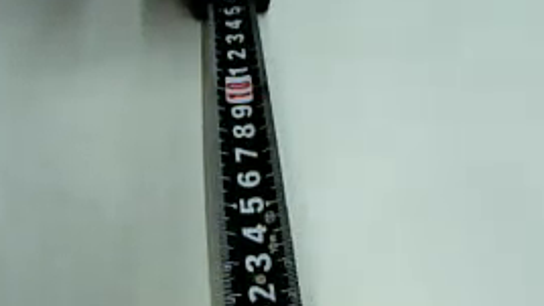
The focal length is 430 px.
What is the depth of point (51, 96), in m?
0.185
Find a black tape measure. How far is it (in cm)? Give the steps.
Position in the image: (250, 213)
Edges: (213, 187), (281, 176)
Span in pixels = √((281 - 213)² + (187 - 176)²) = 69 px
Real span ≈ 2.4 cm
Depth = focal length × real span / span in pixels = 430 × 2.4 / 69 = 15.0 cm
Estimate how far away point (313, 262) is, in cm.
14.3
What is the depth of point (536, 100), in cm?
17.6
